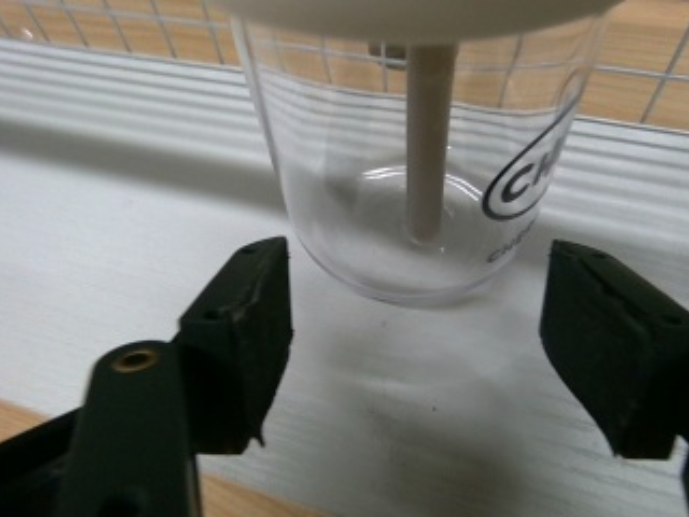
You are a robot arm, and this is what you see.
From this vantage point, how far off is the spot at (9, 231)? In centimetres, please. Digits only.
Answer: 17.0
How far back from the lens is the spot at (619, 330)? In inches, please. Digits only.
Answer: 2.8
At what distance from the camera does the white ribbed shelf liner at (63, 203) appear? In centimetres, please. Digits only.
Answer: 17.4
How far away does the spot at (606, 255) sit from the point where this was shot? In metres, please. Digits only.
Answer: 0.087
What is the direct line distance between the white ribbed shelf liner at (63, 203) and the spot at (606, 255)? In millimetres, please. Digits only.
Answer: 175
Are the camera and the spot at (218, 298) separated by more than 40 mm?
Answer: Yes
